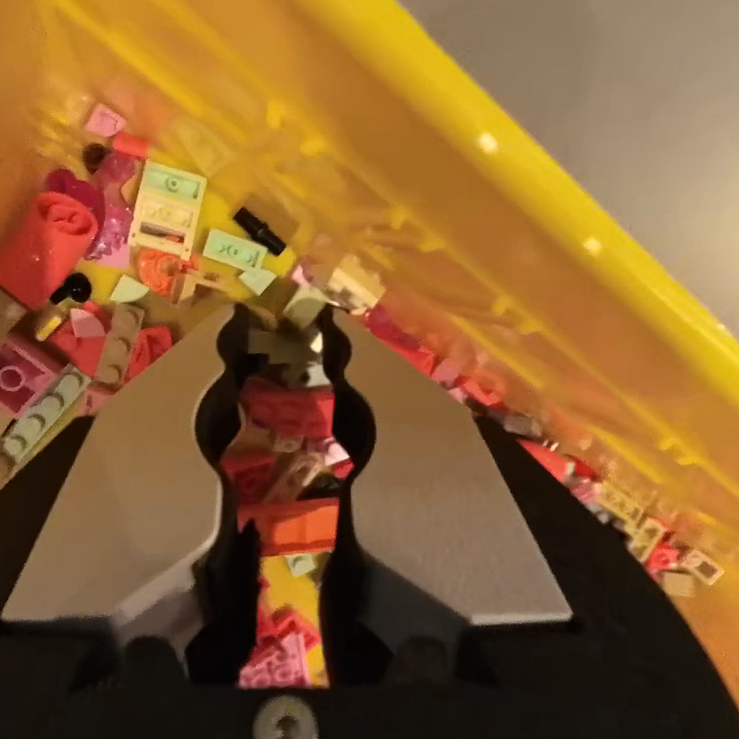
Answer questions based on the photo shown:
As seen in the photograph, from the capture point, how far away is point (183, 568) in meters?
0.066

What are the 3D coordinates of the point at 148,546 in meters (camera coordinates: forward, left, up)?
(0.068, 0.030, -0.024)

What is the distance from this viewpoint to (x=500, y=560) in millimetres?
74

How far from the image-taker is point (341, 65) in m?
0.056

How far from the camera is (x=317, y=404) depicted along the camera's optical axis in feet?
0.497

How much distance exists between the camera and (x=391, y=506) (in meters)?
0.080

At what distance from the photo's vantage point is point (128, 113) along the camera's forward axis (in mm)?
116

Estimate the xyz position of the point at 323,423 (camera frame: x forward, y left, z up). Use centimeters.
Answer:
(15.5, 1.4, -1.6)

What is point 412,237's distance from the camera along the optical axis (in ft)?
0.289

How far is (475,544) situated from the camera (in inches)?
2.98

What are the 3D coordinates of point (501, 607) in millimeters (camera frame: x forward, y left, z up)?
(68, -15, -29)

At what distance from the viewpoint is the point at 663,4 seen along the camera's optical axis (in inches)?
6.72
